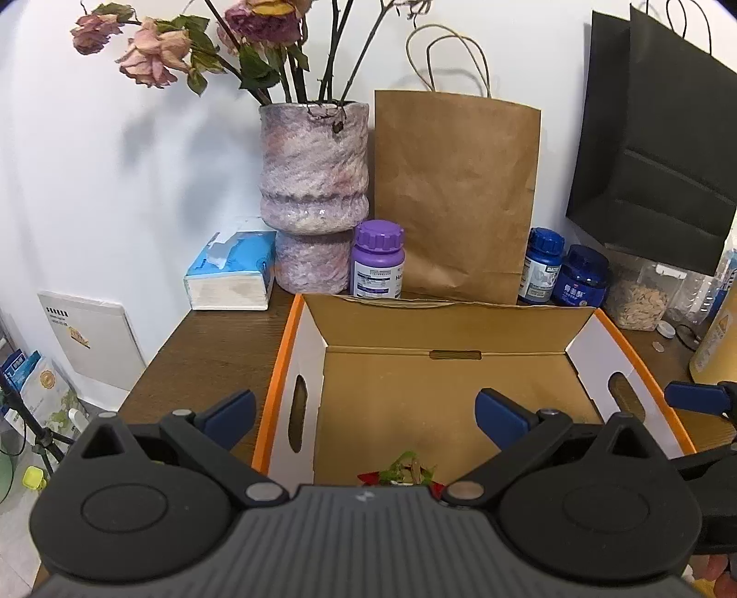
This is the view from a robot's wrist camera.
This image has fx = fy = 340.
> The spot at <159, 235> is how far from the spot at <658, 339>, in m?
About 0.867 m, straight-line.
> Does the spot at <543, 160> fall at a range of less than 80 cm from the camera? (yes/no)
yes
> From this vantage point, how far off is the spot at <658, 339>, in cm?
Roughly 39.5 cm.
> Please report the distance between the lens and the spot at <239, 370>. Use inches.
The camera is 12.7 in from the spot at <239, 370>.
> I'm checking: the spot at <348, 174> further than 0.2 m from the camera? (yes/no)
yes
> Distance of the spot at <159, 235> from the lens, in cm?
Its depth is about 53.5 cm.
